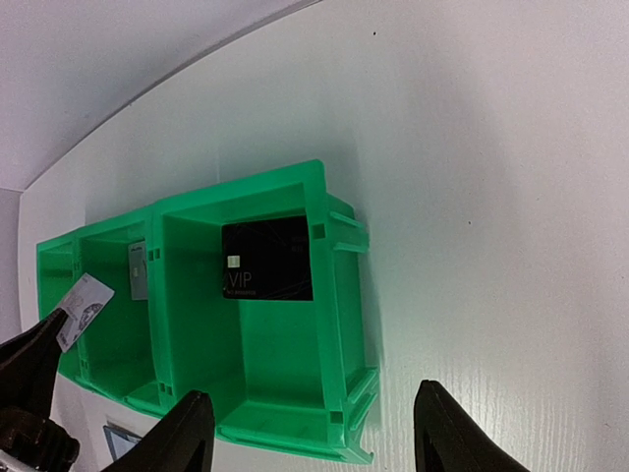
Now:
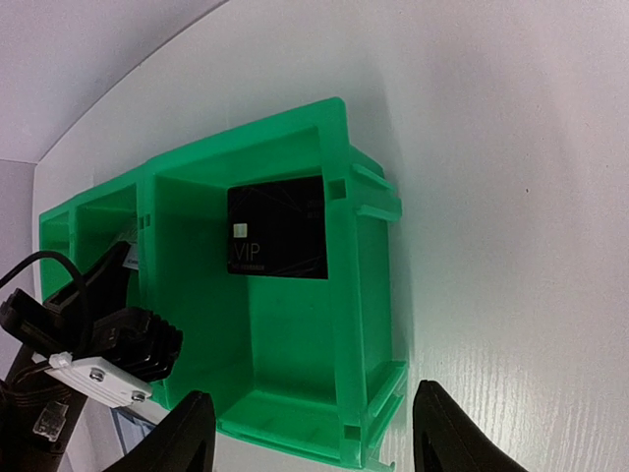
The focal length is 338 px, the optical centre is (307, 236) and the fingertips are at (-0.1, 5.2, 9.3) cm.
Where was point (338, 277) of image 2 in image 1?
[320, 300]
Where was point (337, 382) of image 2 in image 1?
[322, 378]
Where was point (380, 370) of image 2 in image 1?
[356, 374]
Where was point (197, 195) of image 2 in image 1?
[196, 231]
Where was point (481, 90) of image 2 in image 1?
[432, 142]
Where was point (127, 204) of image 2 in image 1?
[129, 237]
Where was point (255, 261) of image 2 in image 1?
[247, 287]
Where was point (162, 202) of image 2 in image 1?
[169, 238]
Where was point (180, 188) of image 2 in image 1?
[183, 225]
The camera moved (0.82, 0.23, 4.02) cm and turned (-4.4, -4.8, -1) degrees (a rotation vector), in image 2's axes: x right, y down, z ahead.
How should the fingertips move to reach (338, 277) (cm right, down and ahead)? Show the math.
Same point in image 1: (320, 300)
Lens distortion: small
Corrected for the turn = (320, 300) rotated by (4.4, 4.8, 1) degrees = (347, 274)
Disparity in x = 347 - 338 = 9 px, too small to triangulate
Estimated depth ≈ 12.0 cm
Right of the camera = (x - centre x) * depth / focal length = (338 - 307) * 12.0 / 338 = 1.1 cm
Down from the camera = (y - centre y) * depth / focal length = (277 - 236) * 12.0 / 338 = 1.5 cm
From the fingertips = (right, down, depth) - fingertips = (1.1, 1.5, 12.0) - (-0.1, 5.2, 9.3) = (1.2, -3.7, 2.7) cm
Between the fingers? no
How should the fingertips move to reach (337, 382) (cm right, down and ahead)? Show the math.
Same point in image 1: (322, 378)
Lens distortion: small
Corrected for the turn = (322, 378) rotated by (4.4, 4.8, 1) degrees = (348, 350)
Disparity in y = 350 - 382 = -32 px
Pixels from centre = 350 - 236 = 114 px
Depth = (focal length * move down - pixels from centre * move ahead) / disparity = (338 * 0.23 - 114 * 4.02) / (-32) = (77.74 - 458.28) / (-32) = -380.54 / (-32) = 11.9 cm
Right of the camera ≈ 1.1 cm
Down from the camera ≈ 5.5 cm
From the fingertips = (right, down, depth) - fingertips = (1.1, 5.5, 11.9) - (-0.1, 5.2, 9.3) = (1.2, 0.3, 2.6) cm
Between the fingers? no
